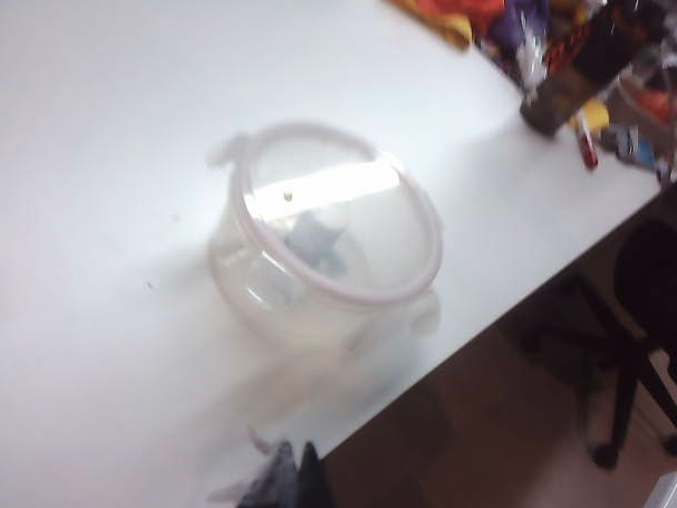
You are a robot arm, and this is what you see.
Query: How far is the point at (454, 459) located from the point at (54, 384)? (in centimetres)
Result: roughly 115.8 cm
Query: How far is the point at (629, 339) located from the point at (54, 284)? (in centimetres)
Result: roughly 168.1 cm
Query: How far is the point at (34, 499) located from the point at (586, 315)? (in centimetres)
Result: roughly 187.7 cm
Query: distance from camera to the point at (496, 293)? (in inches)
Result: I'd estimate 19.8 in.
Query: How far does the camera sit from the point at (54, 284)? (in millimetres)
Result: About 309 mm.
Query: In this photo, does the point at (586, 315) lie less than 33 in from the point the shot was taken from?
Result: no
